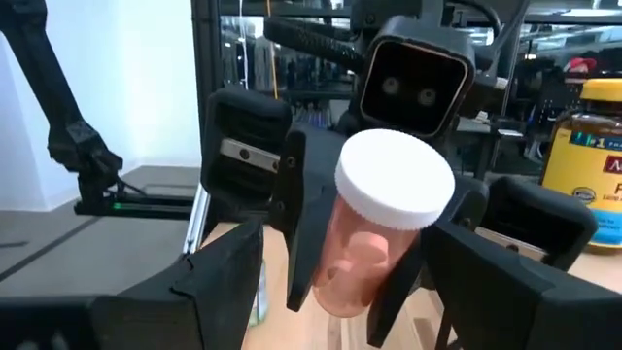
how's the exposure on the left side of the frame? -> The wall on the left is very bright and looks washed out.
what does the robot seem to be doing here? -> holding or handing over a pill bottle
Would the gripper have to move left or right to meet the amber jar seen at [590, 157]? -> Right
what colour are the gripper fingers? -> The gripper fingers are black.
